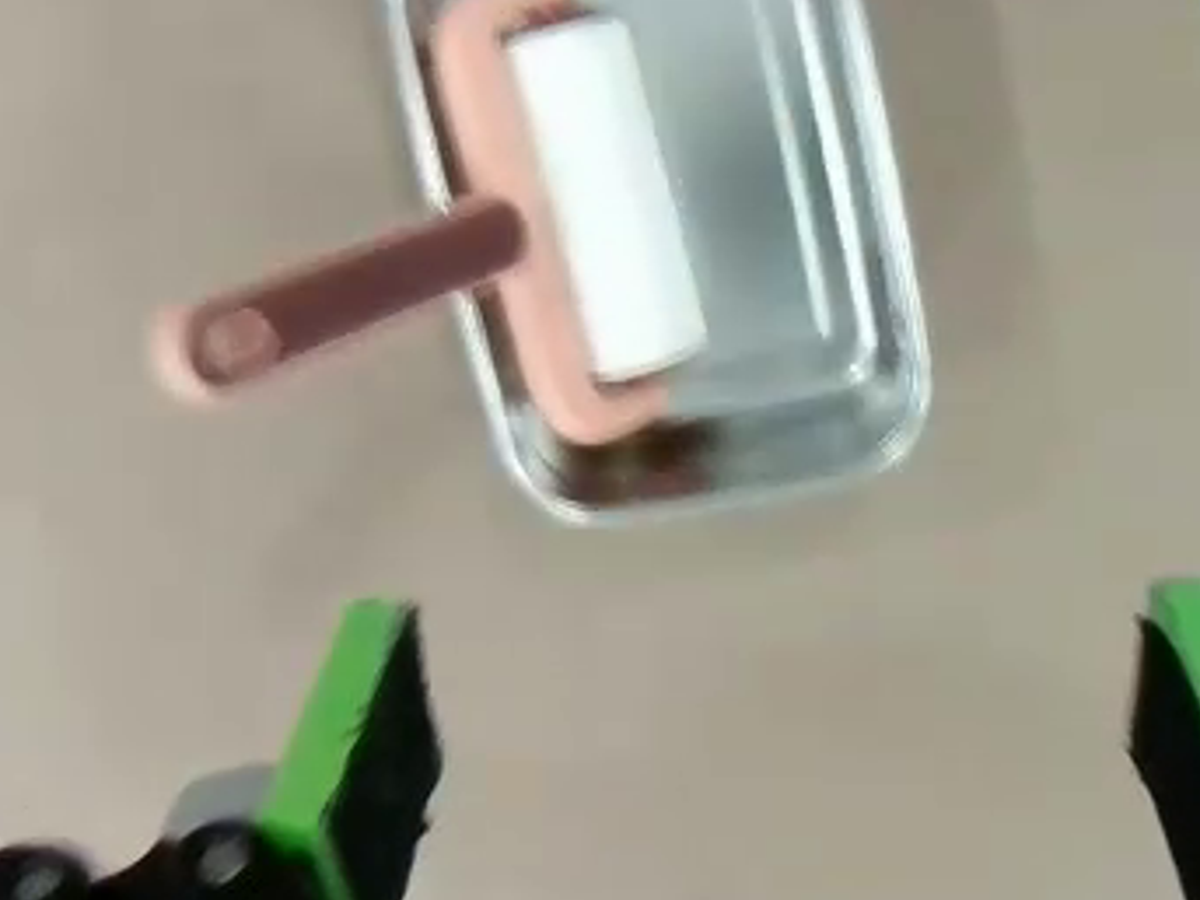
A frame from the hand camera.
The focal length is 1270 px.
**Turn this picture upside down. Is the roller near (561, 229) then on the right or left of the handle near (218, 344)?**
left

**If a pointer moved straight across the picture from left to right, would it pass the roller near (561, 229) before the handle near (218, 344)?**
no

